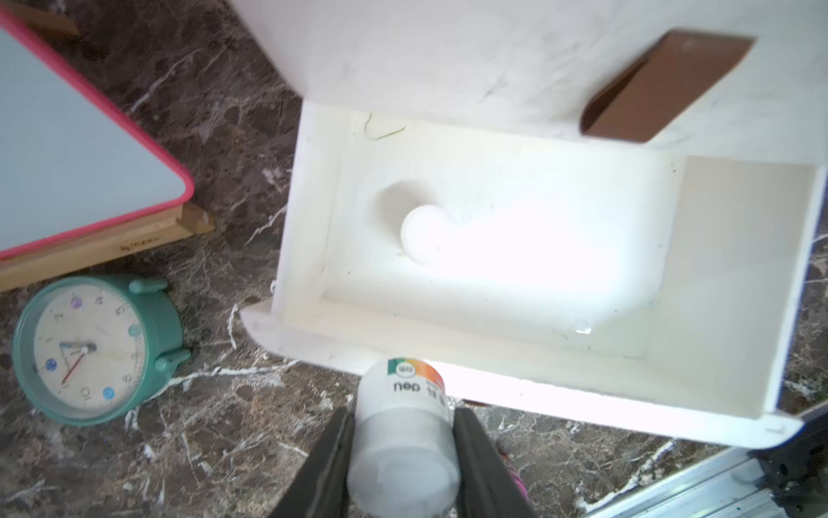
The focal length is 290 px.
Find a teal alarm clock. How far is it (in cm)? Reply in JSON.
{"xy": [99, 353], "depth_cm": 25.7}
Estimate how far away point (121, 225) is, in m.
0.229
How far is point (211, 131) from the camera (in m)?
0.285
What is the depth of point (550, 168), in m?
0.194
